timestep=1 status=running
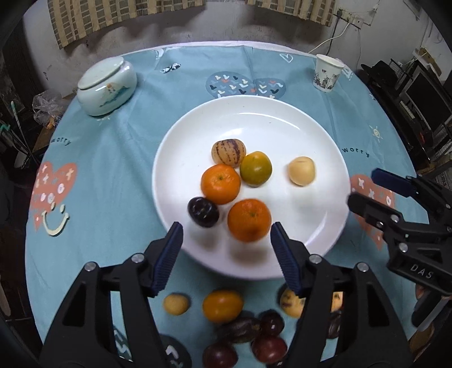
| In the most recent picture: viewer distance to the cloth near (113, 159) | 22 centimetres |
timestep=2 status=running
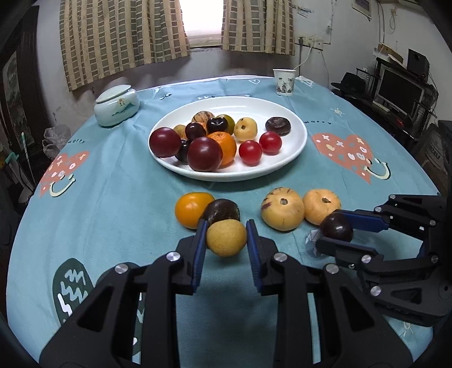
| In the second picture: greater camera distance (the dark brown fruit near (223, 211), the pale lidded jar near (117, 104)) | the pale lidded jar |
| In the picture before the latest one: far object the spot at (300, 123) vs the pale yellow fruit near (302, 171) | the spot at (300, 123) |
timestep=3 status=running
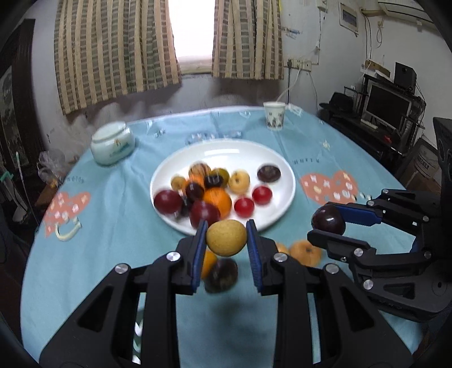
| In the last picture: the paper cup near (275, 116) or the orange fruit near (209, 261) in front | the orange fruit |
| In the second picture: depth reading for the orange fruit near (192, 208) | 16 centimetres |
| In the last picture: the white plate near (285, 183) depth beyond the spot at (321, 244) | 18 centimetres |
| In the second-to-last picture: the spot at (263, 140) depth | 24 centimetres |
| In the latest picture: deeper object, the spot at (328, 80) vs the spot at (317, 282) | the spot at (328, 80) |
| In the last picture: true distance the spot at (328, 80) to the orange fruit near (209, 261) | 154 centimetres |
